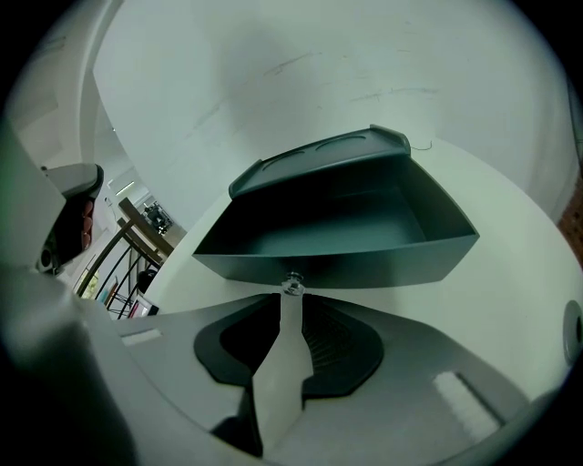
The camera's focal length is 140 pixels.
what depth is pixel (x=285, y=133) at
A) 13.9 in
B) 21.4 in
A
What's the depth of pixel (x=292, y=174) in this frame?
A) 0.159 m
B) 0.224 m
A
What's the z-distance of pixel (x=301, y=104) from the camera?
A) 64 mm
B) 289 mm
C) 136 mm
B
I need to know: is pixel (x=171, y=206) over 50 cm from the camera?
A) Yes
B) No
A
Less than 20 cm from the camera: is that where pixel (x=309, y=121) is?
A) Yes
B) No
B
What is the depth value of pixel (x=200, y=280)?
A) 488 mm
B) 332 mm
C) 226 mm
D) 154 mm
C
